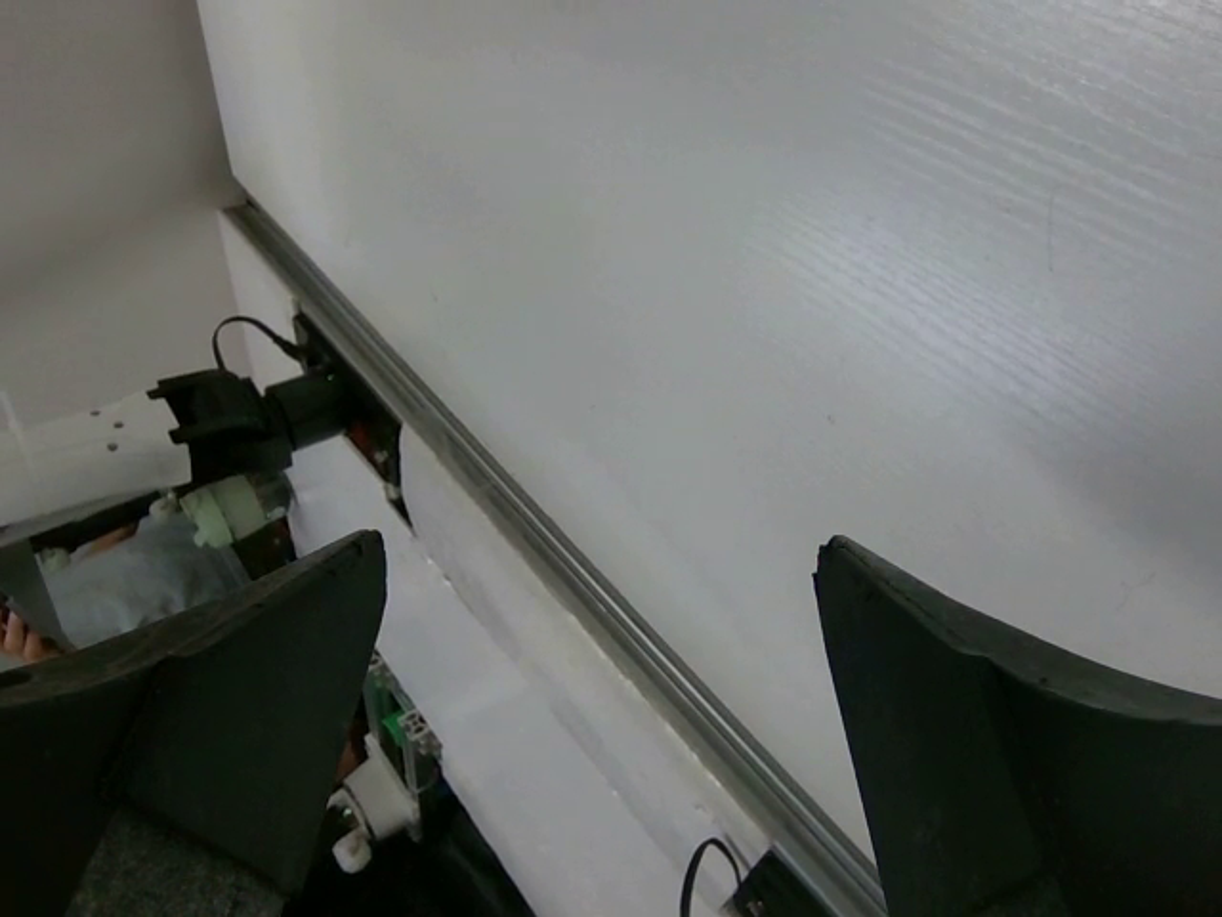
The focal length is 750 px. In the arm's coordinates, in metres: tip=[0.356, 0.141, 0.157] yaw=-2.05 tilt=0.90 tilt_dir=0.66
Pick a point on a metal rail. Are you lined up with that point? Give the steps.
Metal rail: at (808, 839)
Going straight down, the gripper lands at: (958, 360)
Gap right in the picture: about -0.020 m
Gap up in the picture: about -0.279 m
Picture right, in the arm's axes = (cos(yaw), sin(yaw)) = (cos(-2.05), sin(-2.05)) = (-0.461, -0.887)
Picture up, in the arm's axes = (-sin(yaw), cos(yaw)) = (0.887, -0.461)
Move = gap right * picture right + gap up * picture up = -0.020 * (-0.461, -0.887) + (-0.279) * (0.887, -0.461) = (-0.238, 0.146) m
New position = tip + move = (0.356, 0.141) + (-0.238, 0.146) = (0.118, 0.287) m
Distance to move = sqrt((-0.238)^2 + 0.146^2) = 0.279 m
Lined up (within 0.02 m)? 0.279 >= 0.02, so no
